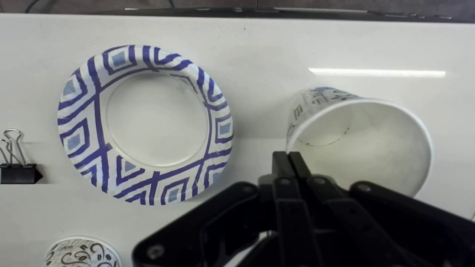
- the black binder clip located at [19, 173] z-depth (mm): 273
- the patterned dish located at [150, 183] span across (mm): 148
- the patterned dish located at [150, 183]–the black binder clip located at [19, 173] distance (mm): 132
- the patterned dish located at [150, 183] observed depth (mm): 275
